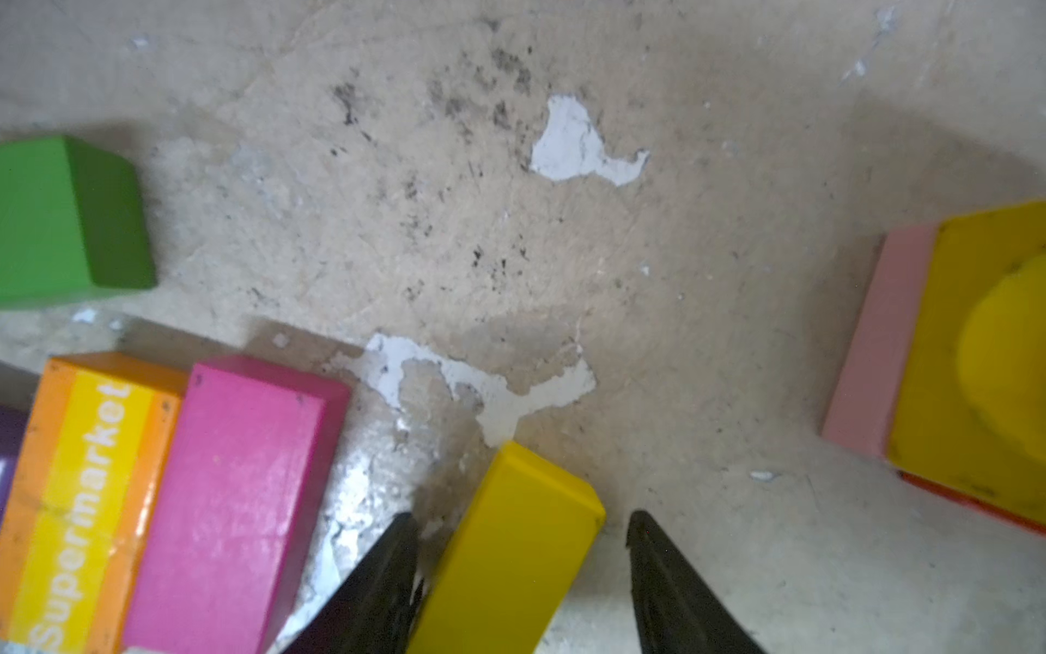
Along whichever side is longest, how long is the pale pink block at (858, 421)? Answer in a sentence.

A ruler laid along the pale pink block at (858, 421) would read about 59 mm.

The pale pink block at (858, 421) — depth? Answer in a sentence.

From the look of it, the pale pink block at (858, 421) is 98 mm from the camera.

